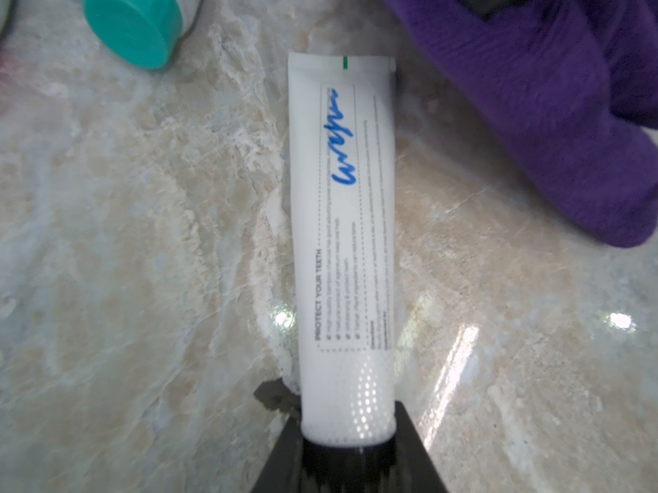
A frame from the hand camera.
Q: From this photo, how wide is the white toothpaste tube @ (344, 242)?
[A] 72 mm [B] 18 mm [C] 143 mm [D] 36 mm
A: D
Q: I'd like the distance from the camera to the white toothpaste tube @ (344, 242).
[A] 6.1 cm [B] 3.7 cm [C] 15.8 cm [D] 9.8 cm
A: D
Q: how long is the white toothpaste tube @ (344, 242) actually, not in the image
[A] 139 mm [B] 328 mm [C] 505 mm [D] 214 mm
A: A
